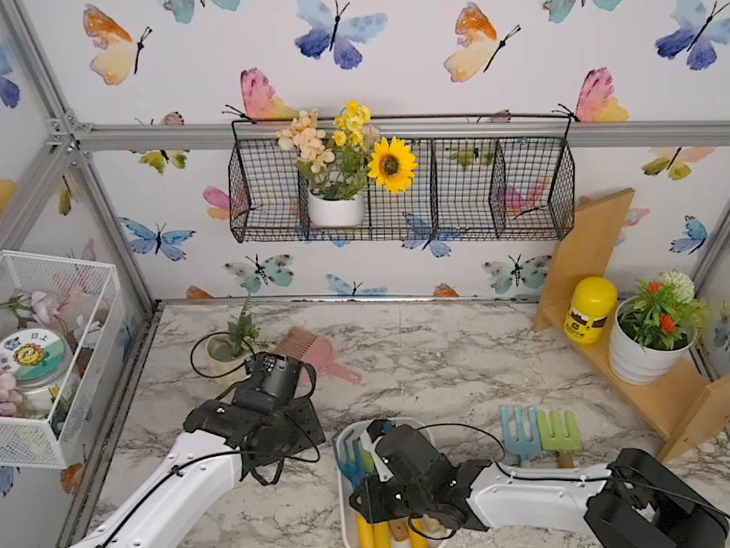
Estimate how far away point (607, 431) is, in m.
1.03
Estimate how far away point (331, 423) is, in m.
1.04
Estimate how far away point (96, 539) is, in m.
0.46
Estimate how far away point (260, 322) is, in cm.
120.4
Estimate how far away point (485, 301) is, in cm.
126.7
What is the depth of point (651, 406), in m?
0.97
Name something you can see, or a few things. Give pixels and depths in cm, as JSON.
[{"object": "yellow jar", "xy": [594, 297], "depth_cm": 99.5}, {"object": "white pot red flowers", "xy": [654, 326], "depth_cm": 88.5}, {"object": "wooden corner shelf", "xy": [676, 411], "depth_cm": 95.6}]
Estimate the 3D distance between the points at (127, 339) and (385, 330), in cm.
55.5
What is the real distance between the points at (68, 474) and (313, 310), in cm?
55.7
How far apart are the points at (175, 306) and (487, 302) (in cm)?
68.8
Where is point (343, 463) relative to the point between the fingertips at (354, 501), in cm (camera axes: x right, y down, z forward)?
-1.8, -5.7, 1.5
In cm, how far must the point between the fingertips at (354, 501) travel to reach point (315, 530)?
8.3
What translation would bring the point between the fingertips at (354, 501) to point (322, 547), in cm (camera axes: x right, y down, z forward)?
-5.1, 7.1, -0.6
